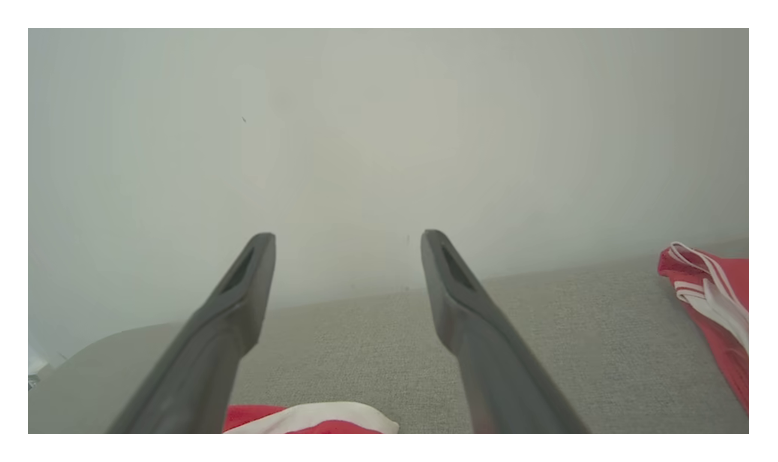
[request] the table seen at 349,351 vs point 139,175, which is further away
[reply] Point 139,175.
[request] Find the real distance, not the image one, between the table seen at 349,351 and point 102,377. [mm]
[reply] Roughly 369 millimetres.
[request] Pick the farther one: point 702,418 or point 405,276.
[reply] Point 405,276.
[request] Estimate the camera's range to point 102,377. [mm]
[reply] Roughly 459 millimetres.
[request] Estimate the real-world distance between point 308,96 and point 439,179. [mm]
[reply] Roughly 219 millimetres.
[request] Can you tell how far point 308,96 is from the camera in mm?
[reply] Roughly 513 millimetres.
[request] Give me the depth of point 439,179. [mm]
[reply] Roughly 528 millimetres.
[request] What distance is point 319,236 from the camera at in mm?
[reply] Roughly 604 millimetres.
